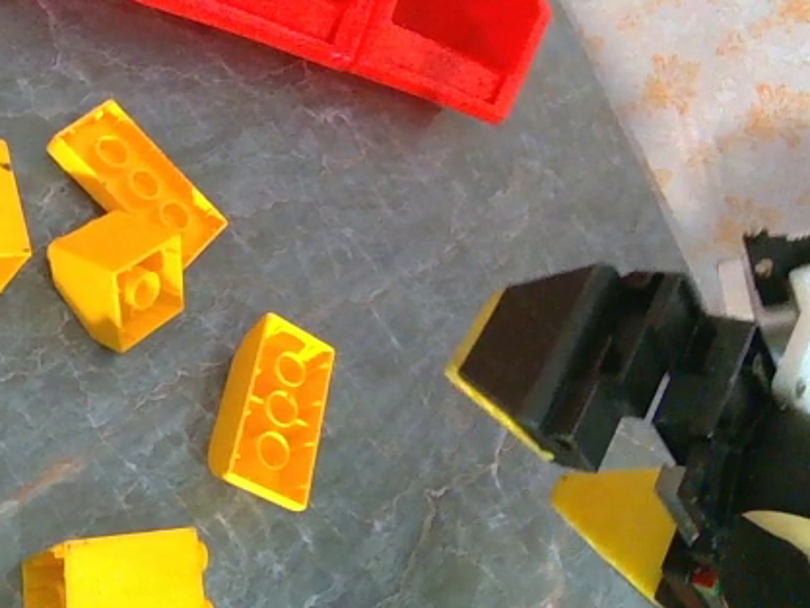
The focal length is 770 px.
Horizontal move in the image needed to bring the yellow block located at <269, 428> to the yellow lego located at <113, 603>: left.
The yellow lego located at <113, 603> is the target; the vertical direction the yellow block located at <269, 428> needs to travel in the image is down.
